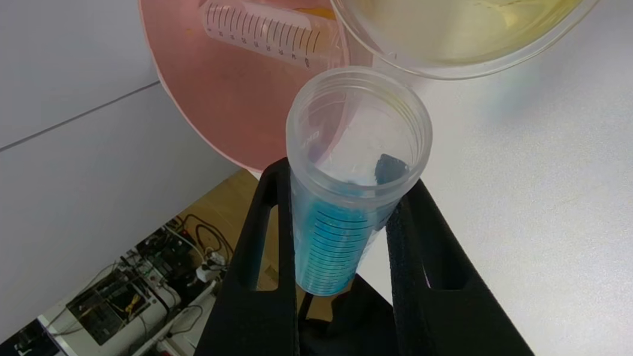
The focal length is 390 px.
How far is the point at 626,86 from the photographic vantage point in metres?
0.182

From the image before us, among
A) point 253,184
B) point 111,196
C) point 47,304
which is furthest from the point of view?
point 253,184

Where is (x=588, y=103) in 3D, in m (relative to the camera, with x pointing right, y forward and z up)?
(0.134, 0.194, 0.037)

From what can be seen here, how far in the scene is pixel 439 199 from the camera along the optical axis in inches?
10.88

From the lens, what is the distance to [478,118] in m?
0.230

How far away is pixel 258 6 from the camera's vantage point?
22.7 cm

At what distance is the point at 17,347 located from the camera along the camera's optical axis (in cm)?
248.7

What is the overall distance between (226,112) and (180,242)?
8.067 ft

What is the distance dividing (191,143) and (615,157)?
20.47 inches

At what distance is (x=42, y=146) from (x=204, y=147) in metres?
0.302

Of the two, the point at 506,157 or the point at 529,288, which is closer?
the point at 506,157

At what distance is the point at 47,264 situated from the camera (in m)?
0.499

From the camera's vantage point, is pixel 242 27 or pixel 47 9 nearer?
pixel 242 27

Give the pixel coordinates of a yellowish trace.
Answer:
[317,11]

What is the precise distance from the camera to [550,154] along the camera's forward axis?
216 mm

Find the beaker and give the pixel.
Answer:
(453,38)

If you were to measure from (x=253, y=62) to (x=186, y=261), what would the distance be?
254.0 centimetres

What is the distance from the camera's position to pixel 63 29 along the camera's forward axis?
0.278 m

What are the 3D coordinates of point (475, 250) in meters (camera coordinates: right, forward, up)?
(0.114, 0.280, -0.052)
